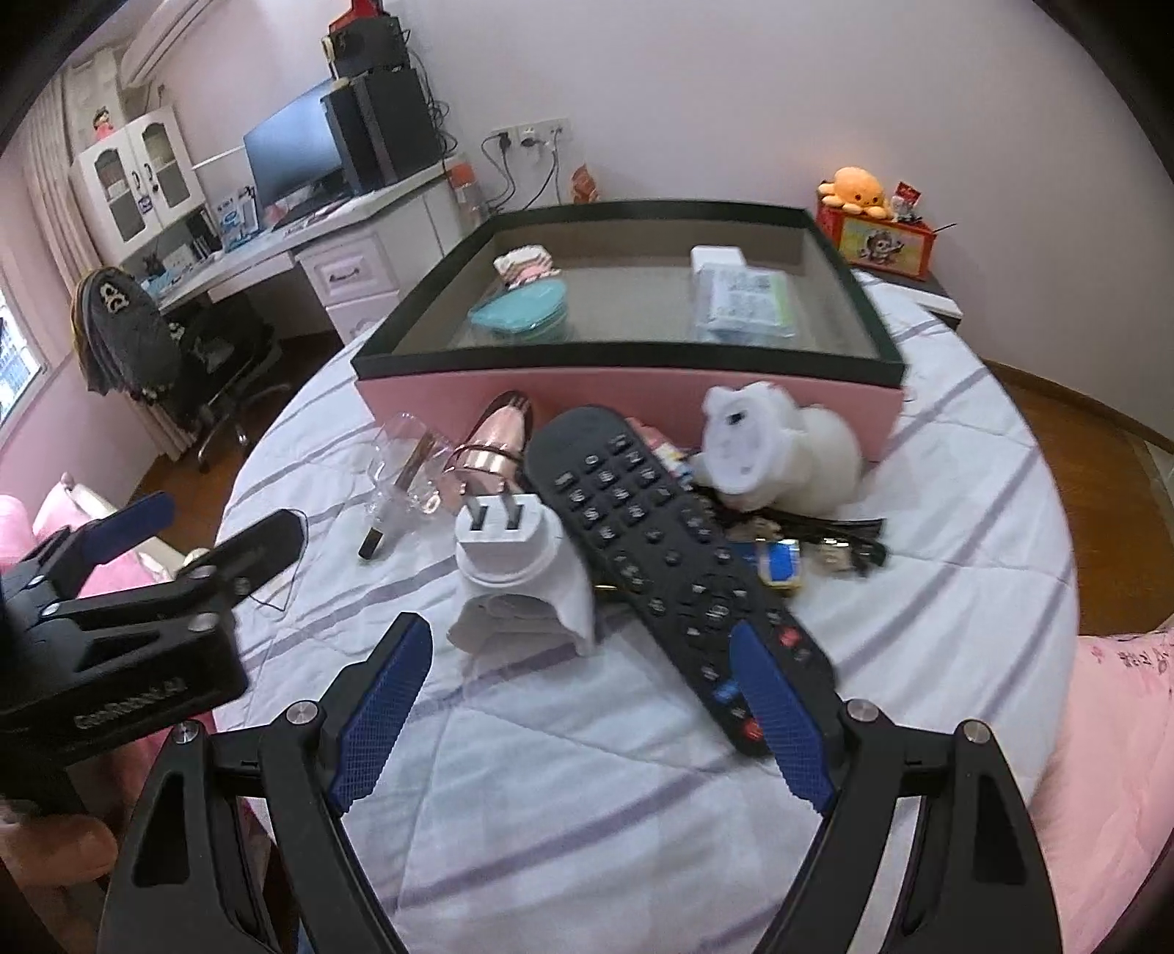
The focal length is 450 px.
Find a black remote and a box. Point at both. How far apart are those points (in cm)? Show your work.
Black remote: pixel (650, 538), depth ≈ 15.6 cm
Box: pixel (870, 243), depth ≈ 87.6 cm
Gap in the image plane ≈ 103.8 cm
Depth gap = 87.6 − 15.6 = 72.0 cm
Total distance = √(gap in the image plane² + depth gap²) = √(103.8² + 72.0²) = 126.3 cm
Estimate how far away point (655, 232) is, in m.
0.337
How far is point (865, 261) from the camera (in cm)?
92.5
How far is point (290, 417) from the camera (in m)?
0.298
